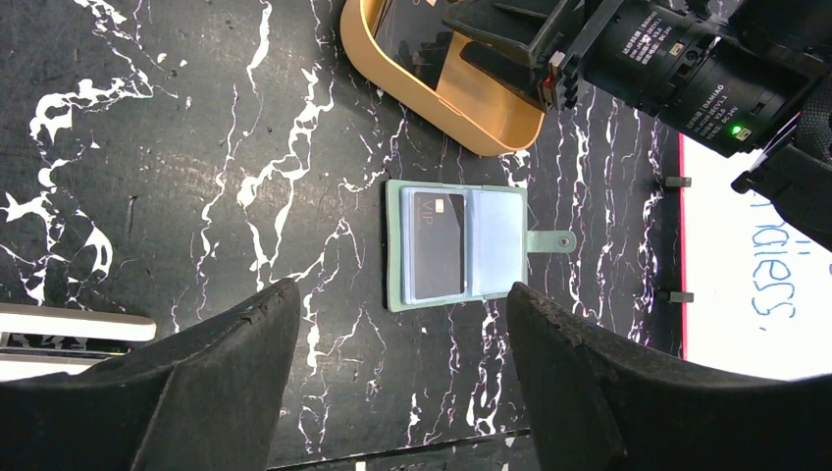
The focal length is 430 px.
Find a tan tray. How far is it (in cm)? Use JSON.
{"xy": [500, 112], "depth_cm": 40.0}
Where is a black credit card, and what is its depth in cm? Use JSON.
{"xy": [438, 206], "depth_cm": 35.3}
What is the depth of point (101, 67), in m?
0.23
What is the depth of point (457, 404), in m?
0.38
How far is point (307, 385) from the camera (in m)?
0.30
